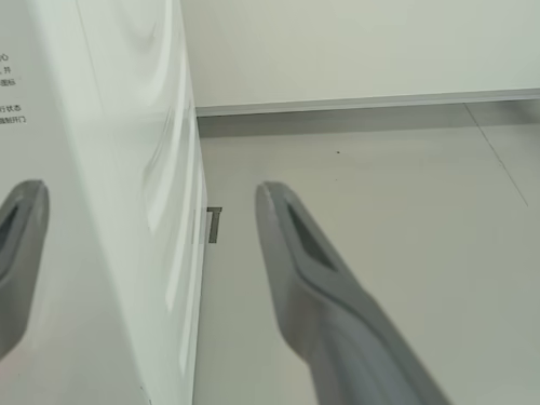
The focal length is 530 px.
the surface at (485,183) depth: 90.8 cm
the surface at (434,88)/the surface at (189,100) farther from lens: the surface at (434,88)
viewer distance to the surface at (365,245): 80.3 cm
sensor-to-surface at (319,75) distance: 92.4 cm
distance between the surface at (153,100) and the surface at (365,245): 44.2 cm
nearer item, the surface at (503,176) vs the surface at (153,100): the surface at (153,100)
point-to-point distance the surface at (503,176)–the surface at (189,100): 50.7 cm
